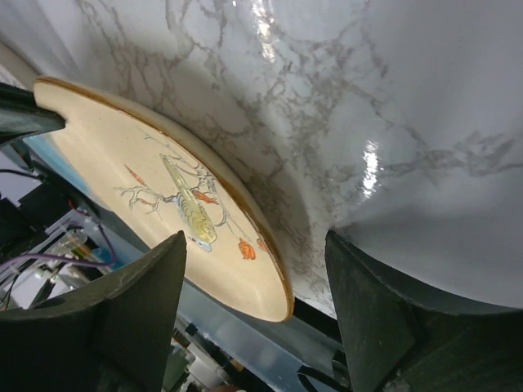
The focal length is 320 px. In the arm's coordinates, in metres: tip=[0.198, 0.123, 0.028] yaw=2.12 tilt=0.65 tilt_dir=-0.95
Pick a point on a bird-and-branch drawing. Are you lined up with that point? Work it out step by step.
Bird-and-branch drawing: pixel (189, 199)
Where the gripper would land if it went straight down: (282, 210)
Offset right in the picture: about -0.062 m
Offset up in the picture: about -0.029 m (measured parallel to the ground, though from here the point appears above the landing spot)
Picture right, in the arm's axes = (cos(yaw), sin(yaw)) = (cos(2.12), sin(2.12)) = (-0.522, 0.853)
Picture up, in the arm's axes = (-sin(yaw), cos(yaw)) = (-0.853, -0.522)
Move = offset right * picture right + offset up * picture up = -0.062 * (-0.522, 0.853) + (-0.029) * (-0.853, -0.522) = (0.057, -0.038) m
New position = tip + move = (0.198, 0.123) + (0.057, -0.038) = (0.255, 0.085) m
Length of the move = sqrt(0.057^2 + (-0.038)^2) = 0.069 m
Lined up (within 0.02 m)? 0.069 >= 0.02, so no
